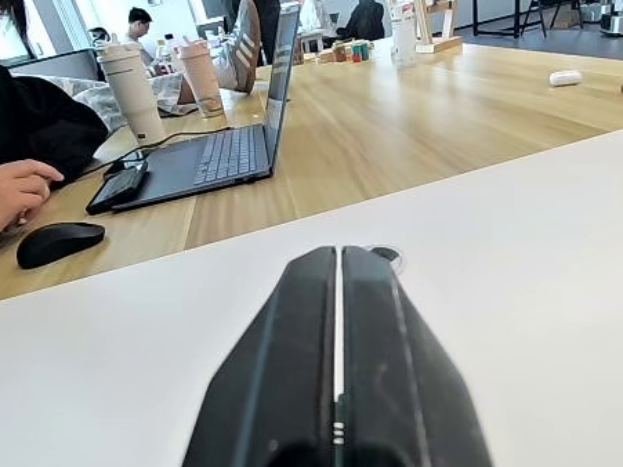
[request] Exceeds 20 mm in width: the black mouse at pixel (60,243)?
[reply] yes
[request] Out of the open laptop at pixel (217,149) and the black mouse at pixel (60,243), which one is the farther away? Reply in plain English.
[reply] In terms of distance to the camera, between the open laptop at pixel (217,149) and the black mouse at pixel (60,243) the larger belongs to the open laptop.
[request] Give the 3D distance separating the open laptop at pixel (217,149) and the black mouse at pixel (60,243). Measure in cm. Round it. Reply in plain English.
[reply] Between the open laptop at pixel (217,149) and the black mouse at pixel (60,243), the distance is 30 cm.
